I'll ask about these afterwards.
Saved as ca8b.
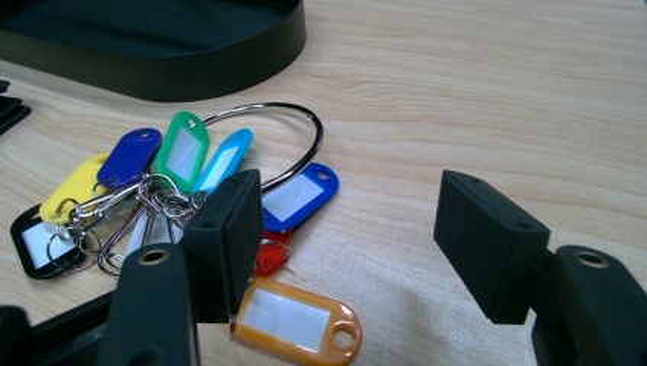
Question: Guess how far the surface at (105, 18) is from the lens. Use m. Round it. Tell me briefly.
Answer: It's about 0.29 m away.

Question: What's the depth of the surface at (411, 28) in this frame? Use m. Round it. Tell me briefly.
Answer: 0.25 m from the camera.

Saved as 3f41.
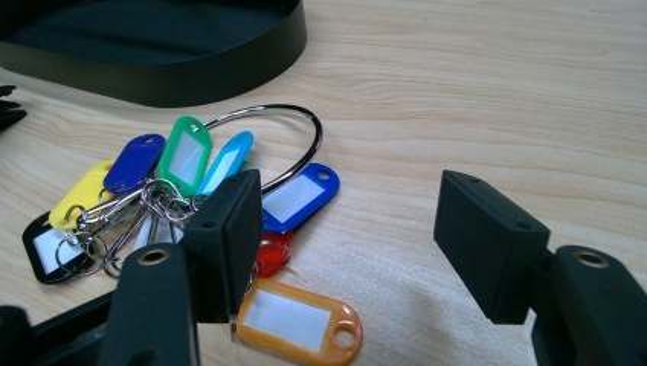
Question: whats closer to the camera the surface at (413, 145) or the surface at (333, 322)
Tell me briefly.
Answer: The surface at (333, 322) sits closer.

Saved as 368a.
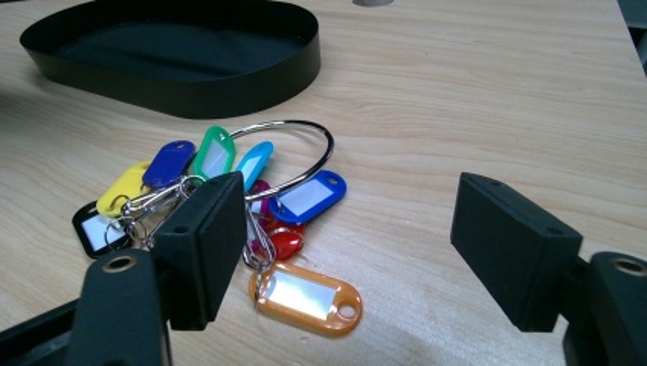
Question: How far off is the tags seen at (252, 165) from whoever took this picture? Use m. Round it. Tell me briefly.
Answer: Around 0.18 m.

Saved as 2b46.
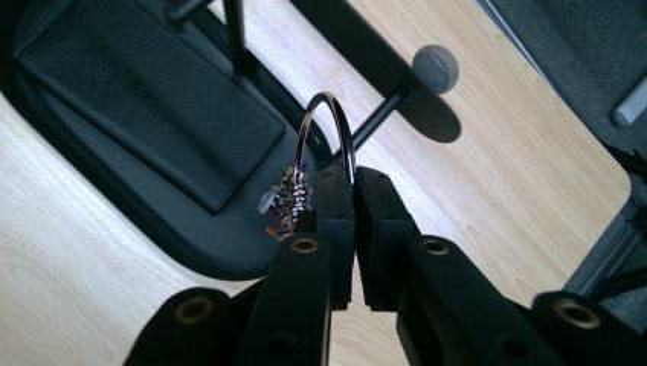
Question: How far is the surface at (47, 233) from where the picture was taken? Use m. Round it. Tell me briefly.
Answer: It's about 0.26 m away.

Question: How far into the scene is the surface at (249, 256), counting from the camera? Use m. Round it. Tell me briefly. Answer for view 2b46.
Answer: Looks like 0.28 m.

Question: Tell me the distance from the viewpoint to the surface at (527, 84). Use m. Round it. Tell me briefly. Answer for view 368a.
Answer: Roughly 0.24 m from the viewpoint.

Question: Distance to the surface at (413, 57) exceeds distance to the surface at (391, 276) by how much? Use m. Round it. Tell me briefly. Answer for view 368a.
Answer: 0.14 m more distance.

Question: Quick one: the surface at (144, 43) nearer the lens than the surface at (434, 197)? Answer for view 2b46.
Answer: Yep

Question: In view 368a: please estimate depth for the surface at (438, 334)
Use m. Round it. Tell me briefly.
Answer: Its depth is about 0.12 m.

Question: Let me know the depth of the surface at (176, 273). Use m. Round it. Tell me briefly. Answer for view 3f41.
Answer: 0.06 m.

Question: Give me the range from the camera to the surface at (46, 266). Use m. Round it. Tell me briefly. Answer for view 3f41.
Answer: 0.13 m from the camera.

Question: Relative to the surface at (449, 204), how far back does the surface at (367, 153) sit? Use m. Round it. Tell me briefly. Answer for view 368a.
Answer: Around 0.03 m deeper.

